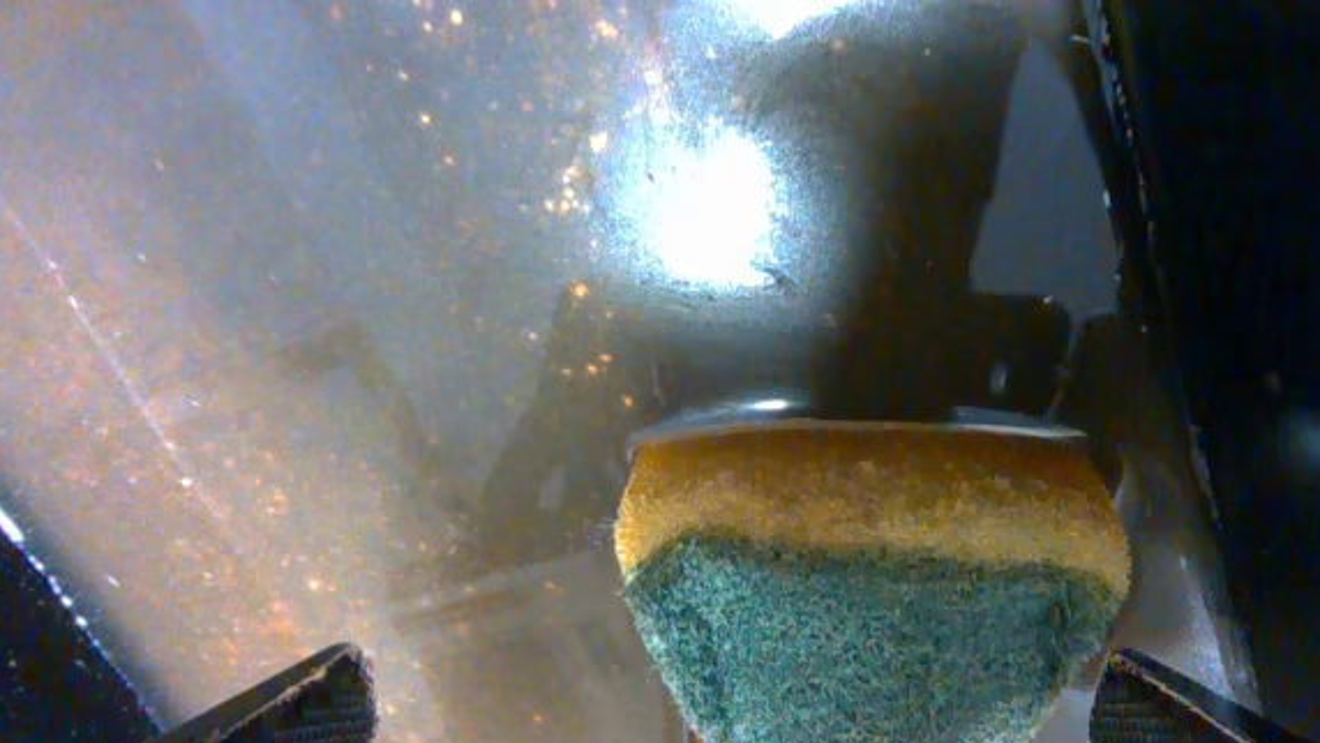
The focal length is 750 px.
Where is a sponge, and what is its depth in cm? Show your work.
Position in the image: (878, 566)
Opposite edges: (638, 623), (1107, 630)
Apparent size = sqrt((1107 - 638)^2 + (630 - 623)^2) = 469 px
Actual size ≈ 5.0 cm
Depth = focal length * actual size / apparent size = 750 * 5.0 / 469 = 8.0 cm
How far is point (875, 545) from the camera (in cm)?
7.6
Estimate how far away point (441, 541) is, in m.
0.109
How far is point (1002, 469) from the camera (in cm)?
7.8
